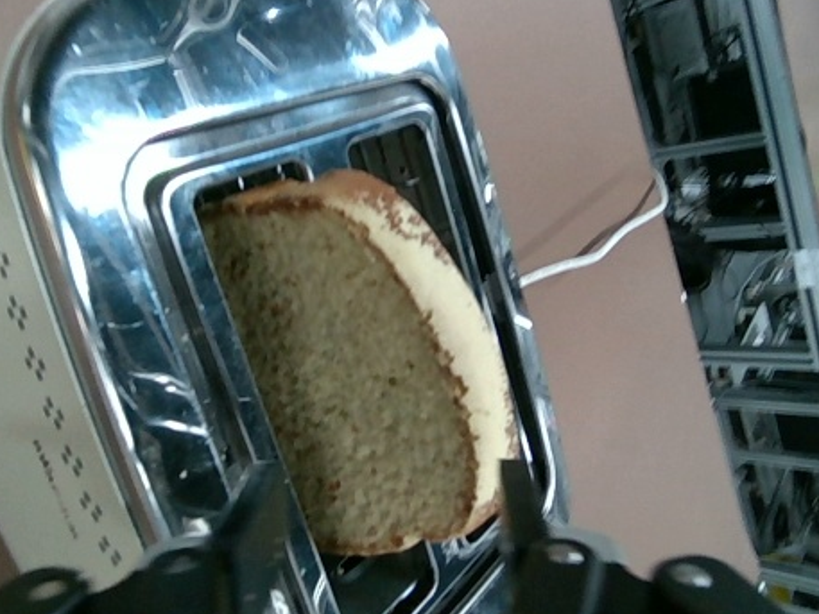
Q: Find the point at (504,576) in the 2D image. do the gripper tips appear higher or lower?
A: Higher.
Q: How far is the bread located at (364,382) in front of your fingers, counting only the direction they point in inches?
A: 0.5 inches.
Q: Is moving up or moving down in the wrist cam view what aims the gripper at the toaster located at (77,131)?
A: Up.
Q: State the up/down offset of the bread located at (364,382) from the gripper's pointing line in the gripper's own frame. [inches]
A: Up by 0.9 inches.
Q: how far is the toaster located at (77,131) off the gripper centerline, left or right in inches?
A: Left by 2.6 inches.
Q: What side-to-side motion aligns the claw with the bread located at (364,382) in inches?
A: Left by 0.3 inches.
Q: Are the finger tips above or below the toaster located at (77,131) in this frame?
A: Below.
